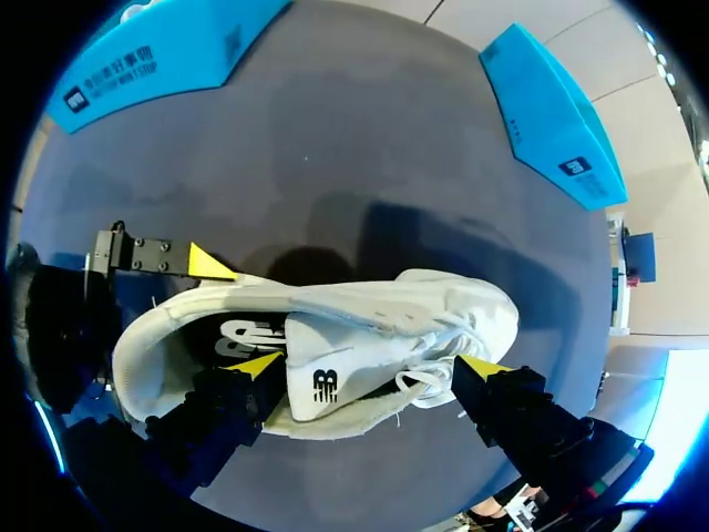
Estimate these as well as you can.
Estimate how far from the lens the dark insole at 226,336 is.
12.5 cm
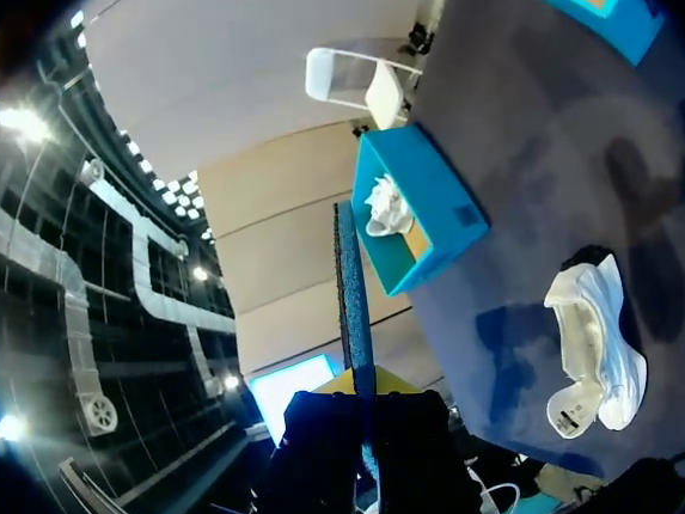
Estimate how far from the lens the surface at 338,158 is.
264.1 cm
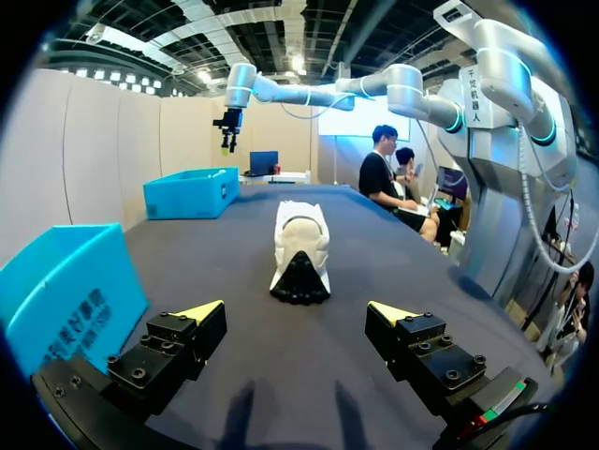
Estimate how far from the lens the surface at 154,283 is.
29.0 cm
